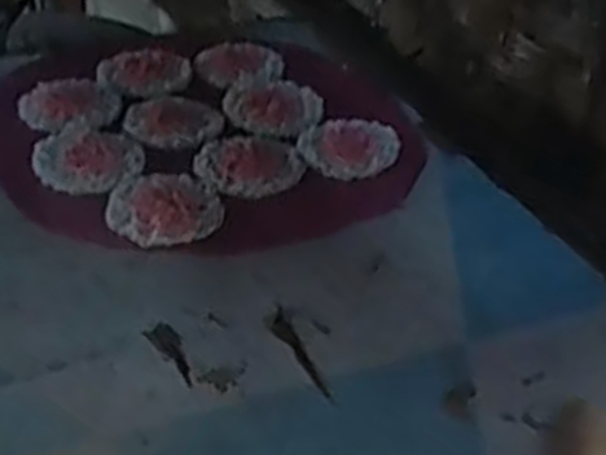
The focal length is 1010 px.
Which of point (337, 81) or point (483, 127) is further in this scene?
point (483, 127)

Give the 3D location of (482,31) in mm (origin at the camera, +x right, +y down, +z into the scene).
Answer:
(182, -199, 1040)

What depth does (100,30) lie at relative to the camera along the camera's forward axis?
1.25 m

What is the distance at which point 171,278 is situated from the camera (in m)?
0.63

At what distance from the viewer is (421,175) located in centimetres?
75.9

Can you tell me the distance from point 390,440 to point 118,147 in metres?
0.33

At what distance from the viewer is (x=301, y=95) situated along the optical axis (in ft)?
2.72

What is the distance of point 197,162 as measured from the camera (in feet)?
2.42

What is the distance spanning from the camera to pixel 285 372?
0.57 meters

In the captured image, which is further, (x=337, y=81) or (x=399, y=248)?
(x=337, y=81)

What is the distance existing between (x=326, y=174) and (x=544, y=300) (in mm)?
190

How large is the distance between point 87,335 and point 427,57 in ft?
2.21

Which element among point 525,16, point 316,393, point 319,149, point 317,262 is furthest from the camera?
point 525,16

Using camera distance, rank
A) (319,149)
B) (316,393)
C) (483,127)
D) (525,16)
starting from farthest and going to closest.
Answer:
(483,127)
(525,16)
(319,149)
(316,393)

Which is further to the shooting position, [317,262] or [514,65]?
[514,65]

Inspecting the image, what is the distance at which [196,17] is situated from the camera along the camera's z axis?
4.751ft

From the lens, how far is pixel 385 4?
119.0 centimetres

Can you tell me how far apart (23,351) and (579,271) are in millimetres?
351

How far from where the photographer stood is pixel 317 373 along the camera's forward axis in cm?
57.6

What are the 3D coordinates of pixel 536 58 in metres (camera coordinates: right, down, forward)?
(0.222, -0.160, 0.975)

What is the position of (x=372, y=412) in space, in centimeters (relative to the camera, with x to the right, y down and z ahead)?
(3.8, 10.1, 55.3)

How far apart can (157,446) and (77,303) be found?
4.53 inches

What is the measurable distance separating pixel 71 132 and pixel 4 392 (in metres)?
0.28
